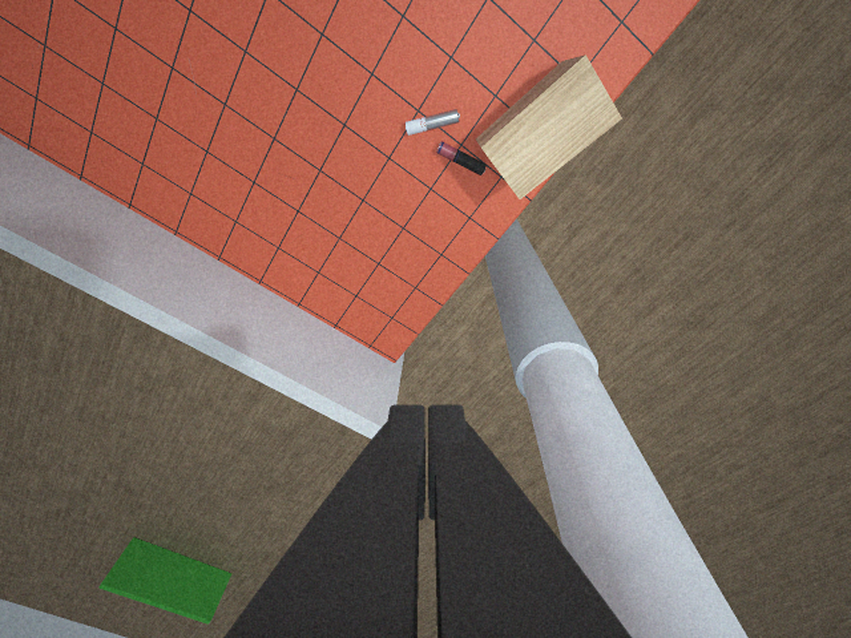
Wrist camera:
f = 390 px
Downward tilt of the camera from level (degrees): 60
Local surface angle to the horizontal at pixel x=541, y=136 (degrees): 0
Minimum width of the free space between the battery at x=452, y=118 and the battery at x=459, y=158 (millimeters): 10
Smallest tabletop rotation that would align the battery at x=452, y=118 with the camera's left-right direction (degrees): 13
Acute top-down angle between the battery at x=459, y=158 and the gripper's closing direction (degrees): 25
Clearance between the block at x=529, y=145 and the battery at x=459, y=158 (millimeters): 5
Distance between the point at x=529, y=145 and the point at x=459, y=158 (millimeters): 71
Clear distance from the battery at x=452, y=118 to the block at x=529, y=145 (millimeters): 20
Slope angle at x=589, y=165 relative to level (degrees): 0
